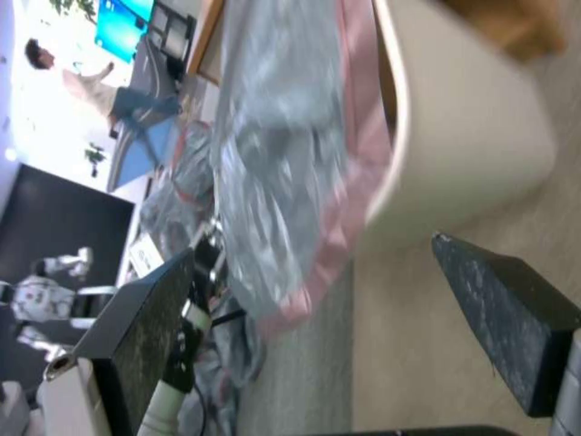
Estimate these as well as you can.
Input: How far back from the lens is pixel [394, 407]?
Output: 20.1 in
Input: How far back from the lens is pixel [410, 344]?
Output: 20.2 in
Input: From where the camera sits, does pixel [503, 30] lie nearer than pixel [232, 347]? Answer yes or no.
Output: yes
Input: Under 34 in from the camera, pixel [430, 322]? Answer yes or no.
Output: yes
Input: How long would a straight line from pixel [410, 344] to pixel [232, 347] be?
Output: 22.3 in
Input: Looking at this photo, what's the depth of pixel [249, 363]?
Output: 36.3 in
